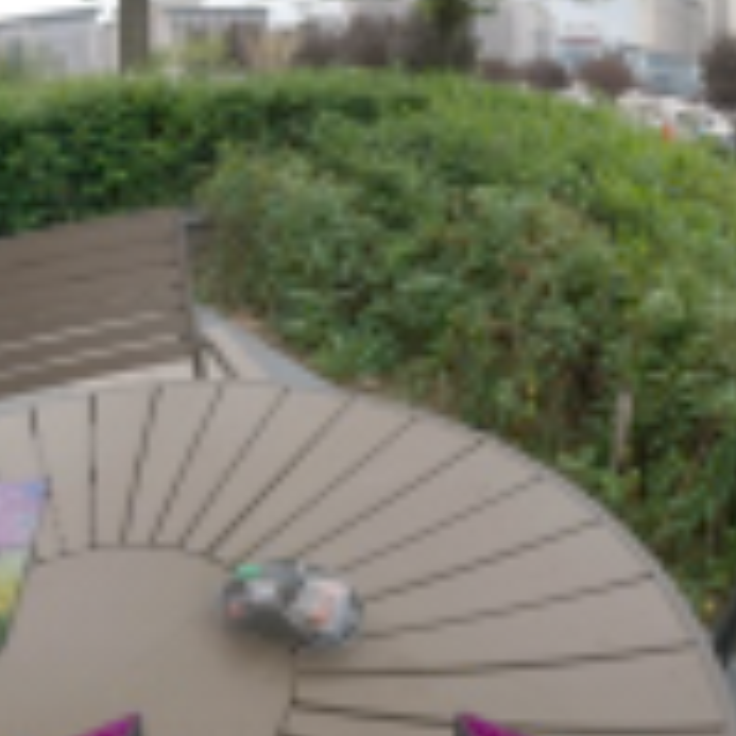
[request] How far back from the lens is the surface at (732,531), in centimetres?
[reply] 148.2 cm
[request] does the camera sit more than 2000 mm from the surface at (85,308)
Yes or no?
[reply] no
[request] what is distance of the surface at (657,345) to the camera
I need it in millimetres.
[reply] 1669 mm
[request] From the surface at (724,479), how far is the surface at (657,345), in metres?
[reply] 0.411 m
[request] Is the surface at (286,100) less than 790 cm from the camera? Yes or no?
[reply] yes
